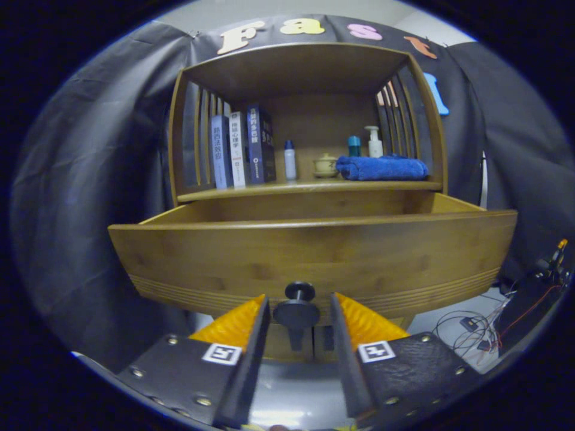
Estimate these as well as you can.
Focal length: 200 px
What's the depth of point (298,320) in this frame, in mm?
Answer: Roughly 132 millimetres.
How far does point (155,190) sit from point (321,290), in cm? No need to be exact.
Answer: Estimated: 80 centimetres.
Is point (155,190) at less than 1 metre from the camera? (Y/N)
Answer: Y
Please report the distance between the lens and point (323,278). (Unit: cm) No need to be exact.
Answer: 15 centimetres or so.
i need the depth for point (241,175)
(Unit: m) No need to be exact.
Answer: That's 0.53 metres.
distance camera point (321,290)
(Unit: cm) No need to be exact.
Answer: It's roughly 16 centimetres from the lens.
